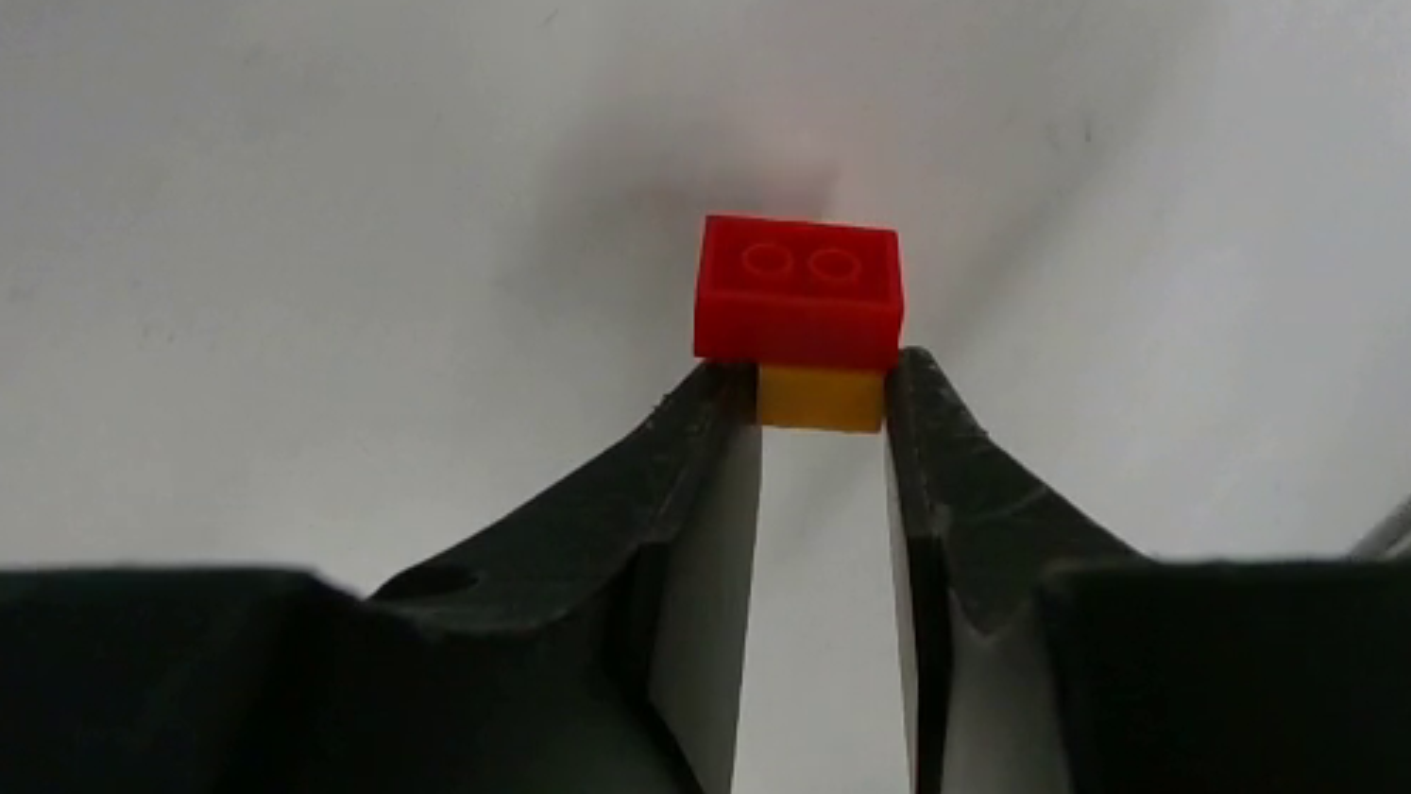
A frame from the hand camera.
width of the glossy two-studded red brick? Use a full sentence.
A gripper closing on the glossy two-studded red brick needs an opening of about 2.4 centimeters.
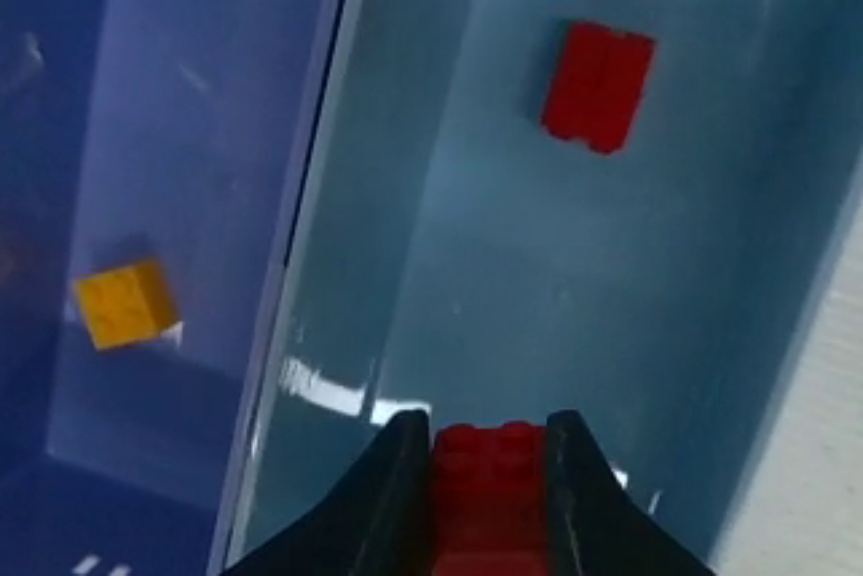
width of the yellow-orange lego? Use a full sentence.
A gripper closing on the yellow-orange lego needs an opening of about 1.9 centimeters.
